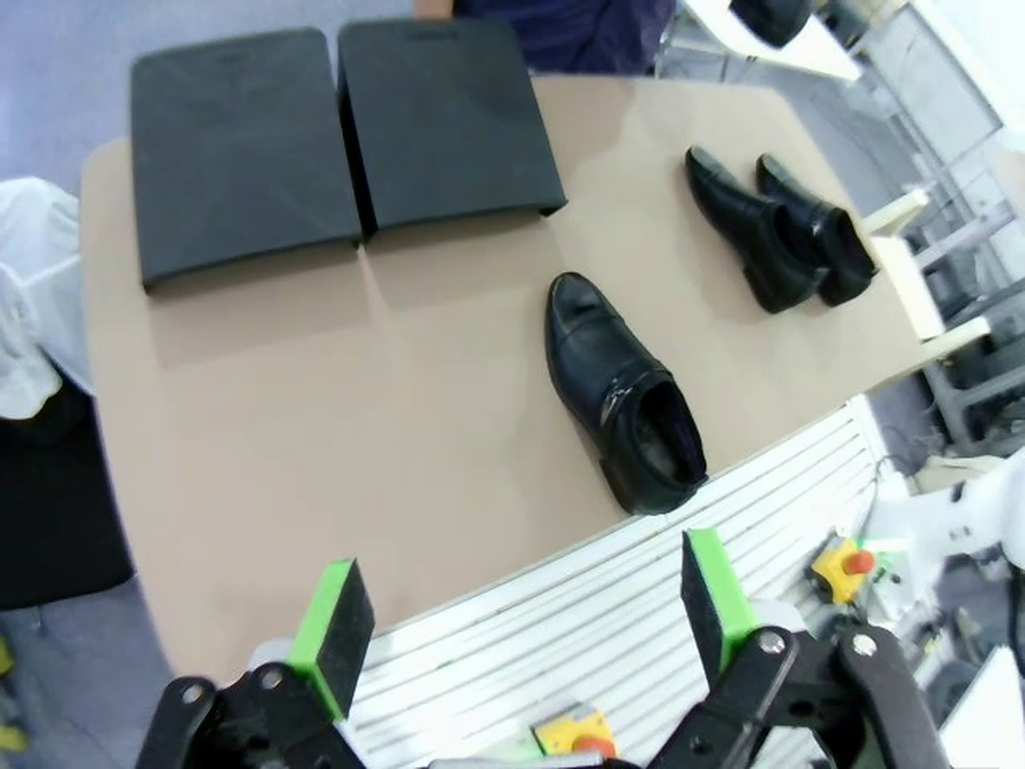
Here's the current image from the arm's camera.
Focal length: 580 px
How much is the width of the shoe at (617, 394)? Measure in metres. 0.105 metres
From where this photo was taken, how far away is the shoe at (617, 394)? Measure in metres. 0.533 metres
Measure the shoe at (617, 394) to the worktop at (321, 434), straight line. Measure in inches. 10.8 inches
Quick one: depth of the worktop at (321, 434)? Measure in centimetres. 51.1 centimetres
